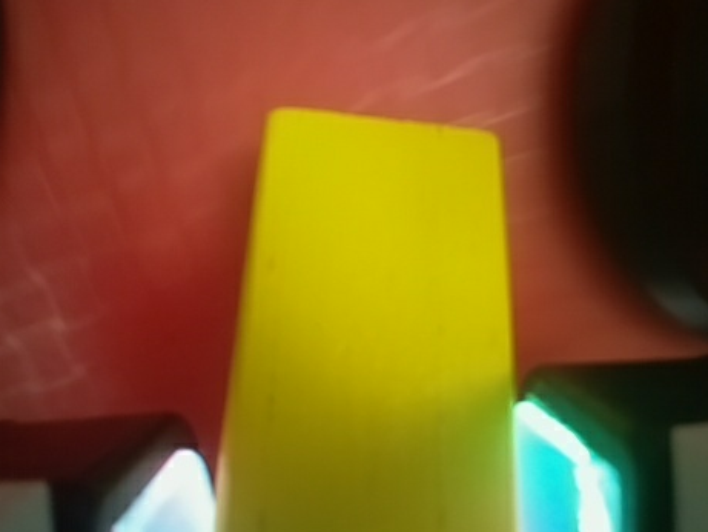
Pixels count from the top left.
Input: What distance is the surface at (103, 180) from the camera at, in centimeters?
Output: 7.7 centimeters
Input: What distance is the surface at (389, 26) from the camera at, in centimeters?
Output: 7.9 centimeters
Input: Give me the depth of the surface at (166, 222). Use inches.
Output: 3.1 inches
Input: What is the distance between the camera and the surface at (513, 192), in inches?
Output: 3.3 inches
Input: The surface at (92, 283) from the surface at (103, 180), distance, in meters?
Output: 0.016 meters
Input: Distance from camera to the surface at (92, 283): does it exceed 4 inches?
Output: no
